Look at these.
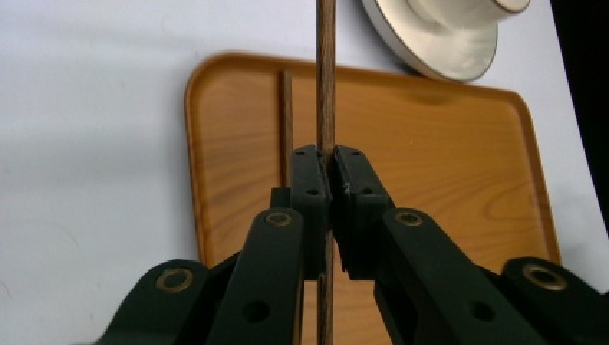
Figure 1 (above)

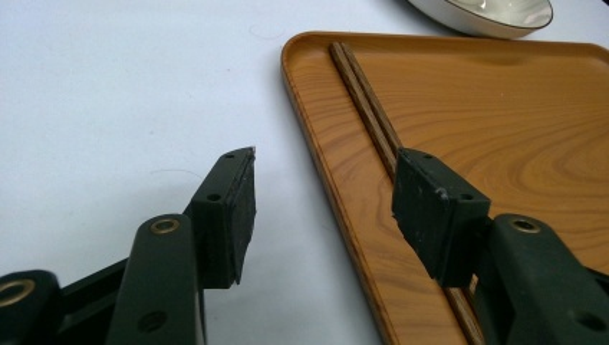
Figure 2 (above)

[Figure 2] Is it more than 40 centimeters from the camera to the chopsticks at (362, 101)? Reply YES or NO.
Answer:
NO
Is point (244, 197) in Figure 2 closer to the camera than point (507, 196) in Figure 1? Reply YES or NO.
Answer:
YES
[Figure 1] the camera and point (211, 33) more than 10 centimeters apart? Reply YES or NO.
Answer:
YES
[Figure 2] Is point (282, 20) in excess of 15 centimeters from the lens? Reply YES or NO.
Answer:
YES
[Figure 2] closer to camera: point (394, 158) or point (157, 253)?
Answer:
point (157, 253)
